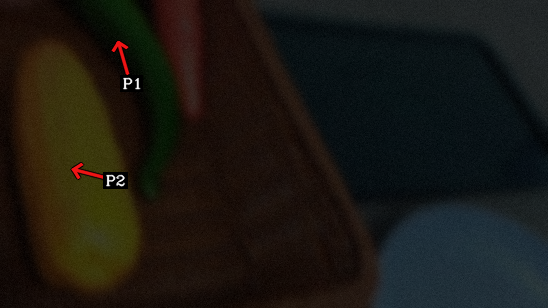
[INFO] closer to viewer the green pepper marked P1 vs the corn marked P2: corn
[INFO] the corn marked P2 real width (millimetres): 46
